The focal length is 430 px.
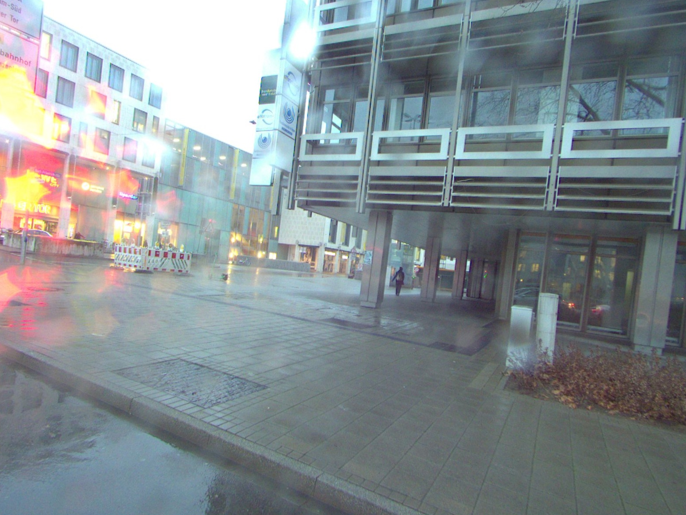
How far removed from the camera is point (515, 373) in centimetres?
708

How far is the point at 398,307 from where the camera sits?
1552 centimetres

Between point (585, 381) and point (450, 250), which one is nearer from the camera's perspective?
point (585, 381)

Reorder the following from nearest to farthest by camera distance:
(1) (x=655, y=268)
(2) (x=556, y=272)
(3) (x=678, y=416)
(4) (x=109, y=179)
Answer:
1. (3) (x=678, y=416)
2. (1) (x=655, y=268)
3. (2) (x=556, y=272)
4. (4) (x=109, y=179)

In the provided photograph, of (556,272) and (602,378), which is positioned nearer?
(602,378)

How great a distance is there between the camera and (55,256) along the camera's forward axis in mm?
22938

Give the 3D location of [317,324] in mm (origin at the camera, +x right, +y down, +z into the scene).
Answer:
(-588, 1447, 9656)

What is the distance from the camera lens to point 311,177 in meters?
14.9

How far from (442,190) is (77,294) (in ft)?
33.1

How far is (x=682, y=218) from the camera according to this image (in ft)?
31.7

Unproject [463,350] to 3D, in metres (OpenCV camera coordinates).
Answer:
(2.39, 1.78, 8.67)

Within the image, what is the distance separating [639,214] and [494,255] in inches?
777

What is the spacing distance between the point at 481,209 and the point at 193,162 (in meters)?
56.3

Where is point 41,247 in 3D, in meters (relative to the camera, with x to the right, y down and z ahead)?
(-16.32, -0.52, 22.62)

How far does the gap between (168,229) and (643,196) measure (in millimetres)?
18903

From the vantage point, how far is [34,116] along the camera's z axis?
33.6ft

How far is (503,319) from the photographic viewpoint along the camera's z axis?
49.5 feet

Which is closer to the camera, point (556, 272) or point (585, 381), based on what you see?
point (585, 381)

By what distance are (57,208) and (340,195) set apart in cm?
4645

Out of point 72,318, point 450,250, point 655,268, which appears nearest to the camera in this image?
point 72,318

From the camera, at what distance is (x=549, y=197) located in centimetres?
1179

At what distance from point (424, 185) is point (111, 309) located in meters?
8.61

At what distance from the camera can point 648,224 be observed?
1133cm
